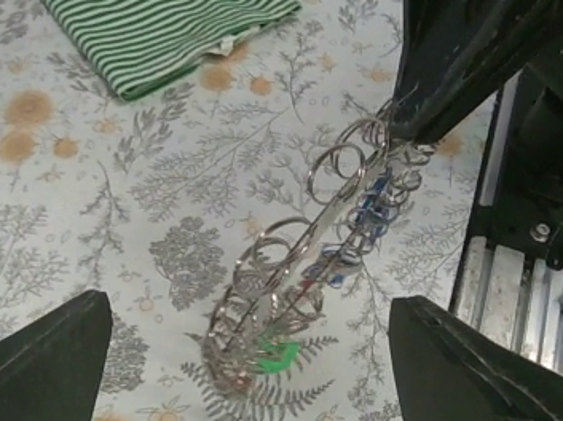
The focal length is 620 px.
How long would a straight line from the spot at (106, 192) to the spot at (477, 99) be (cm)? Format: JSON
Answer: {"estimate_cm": 34.7}
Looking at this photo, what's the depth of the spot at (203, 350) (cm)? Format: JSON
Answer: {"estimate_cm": 40.7}
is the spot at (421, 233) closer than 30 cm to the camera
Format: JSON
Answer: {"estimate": false}
